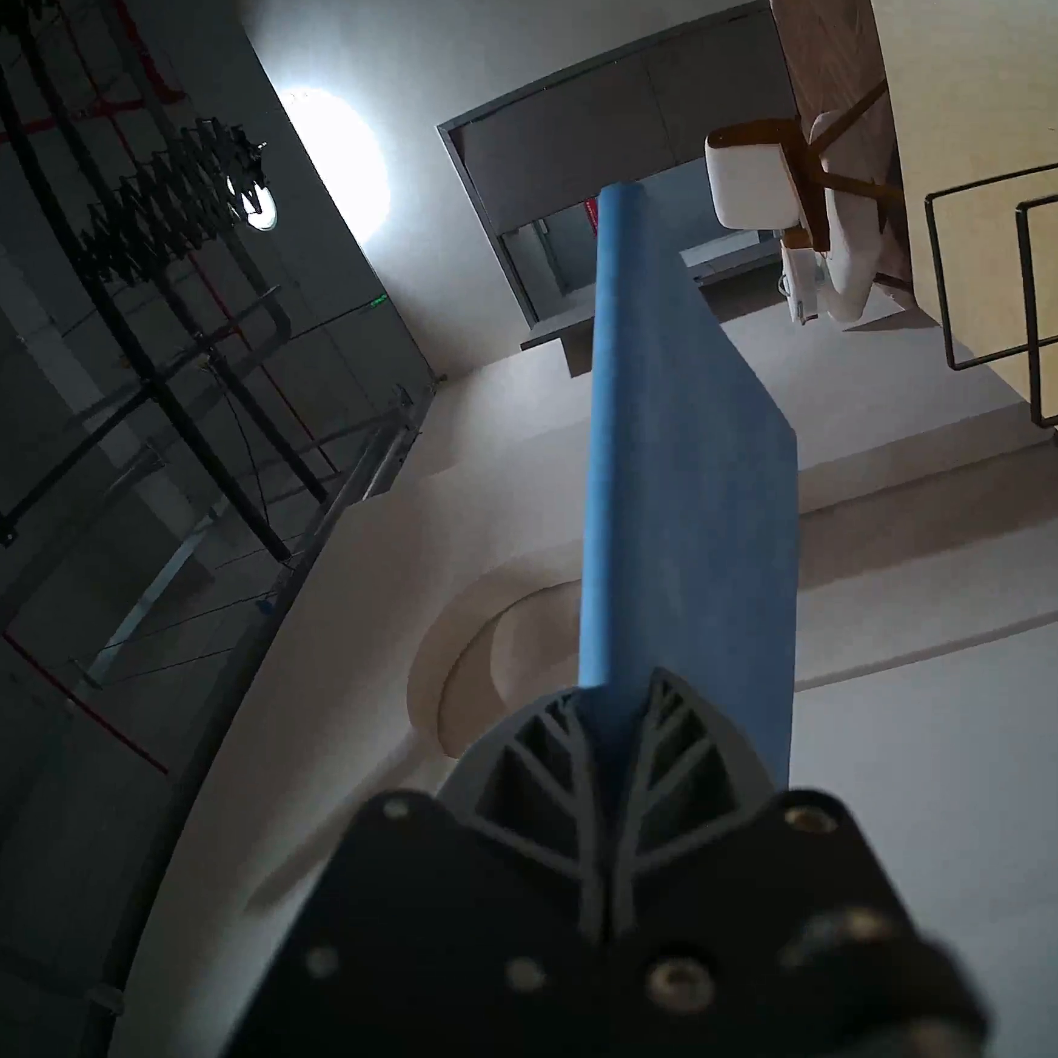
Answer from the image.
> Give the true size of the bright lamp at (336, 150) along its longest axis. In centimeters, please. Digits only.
94.9
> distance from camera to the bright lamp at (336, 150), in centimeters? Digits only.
343.4
